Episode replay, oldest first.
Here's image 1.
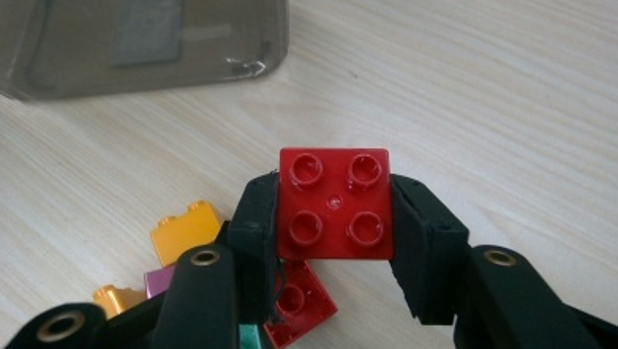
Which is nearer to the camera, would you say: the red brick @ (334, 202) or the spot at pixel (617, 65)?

The red brick @ (334, 202).

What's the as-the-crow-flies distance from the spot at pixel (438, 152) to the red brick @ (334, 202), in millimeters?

About 135 millimeters.

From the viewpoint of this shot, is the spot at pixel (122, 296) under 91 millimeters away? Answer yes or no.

No.

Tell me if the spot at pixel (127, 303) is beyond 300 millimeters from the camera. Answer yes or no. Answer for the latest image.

No.

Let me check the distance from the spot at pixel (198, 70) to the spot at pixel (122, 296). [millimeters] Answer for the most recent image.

About 150 millimeters.

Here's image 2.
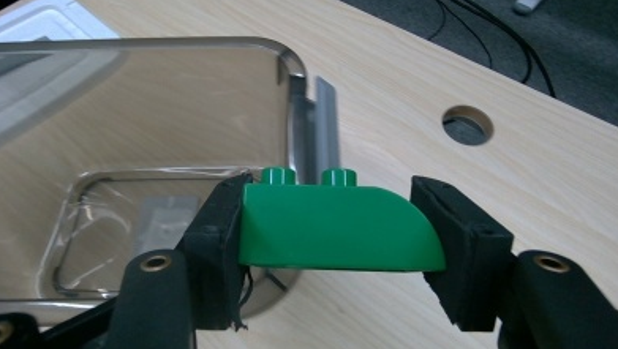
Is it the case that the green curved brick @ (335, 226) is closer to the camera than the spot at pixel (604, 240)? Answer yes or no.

Yes.

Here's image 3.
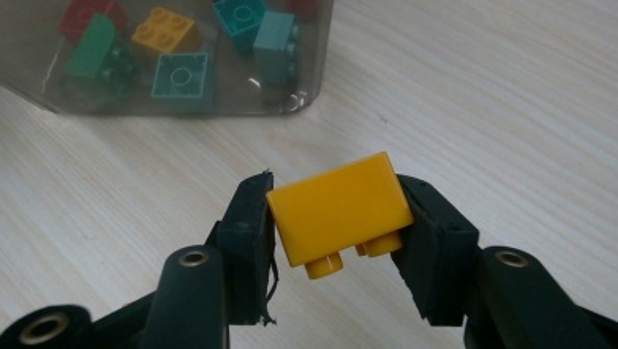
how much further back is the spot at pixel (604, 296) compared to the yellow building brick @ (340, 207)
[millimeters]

About 100 millimeters.

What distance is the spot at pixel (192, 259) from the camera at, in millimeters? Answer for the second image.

About 69 millimeters.

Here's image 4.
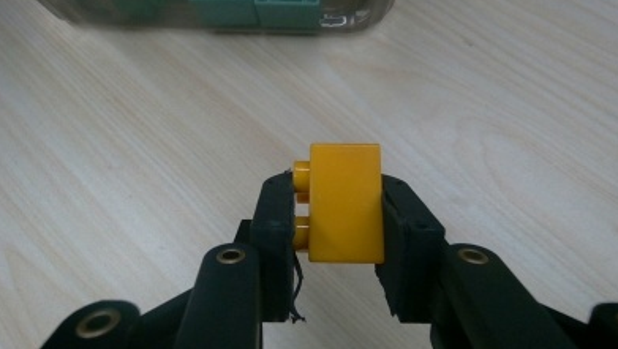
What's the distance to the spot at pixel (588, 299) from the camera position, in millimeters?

About 144 millimeters.

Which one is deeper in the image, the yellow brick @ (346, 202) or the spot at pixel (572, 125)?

The spot at pixel (572, 125).

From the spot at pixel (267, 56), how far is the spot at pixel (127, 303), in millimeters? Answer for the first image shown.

About 172 millimeters.

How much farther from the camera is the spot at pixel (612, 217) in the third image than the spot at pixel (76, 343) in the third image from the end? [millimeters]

141 millimeters.

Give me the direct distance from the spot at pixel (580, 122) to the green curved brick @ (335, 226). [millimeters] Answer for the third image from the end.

About 378 millimeters.

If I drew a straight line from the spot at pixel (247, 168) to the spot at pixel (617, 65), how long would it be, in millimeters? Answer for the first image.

About 247 millimeters.

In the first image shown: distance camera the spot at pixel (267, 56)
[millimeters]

About 236 millimeters.

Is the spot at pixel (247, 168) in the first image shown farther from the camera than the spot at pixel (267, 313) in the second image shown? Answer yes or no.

No.

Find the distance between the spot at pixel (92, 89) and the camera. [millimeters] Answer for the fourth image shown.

About 185 millimeters.

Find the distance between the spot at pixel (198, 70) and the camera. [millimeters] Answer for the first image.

About 233 millimeters.

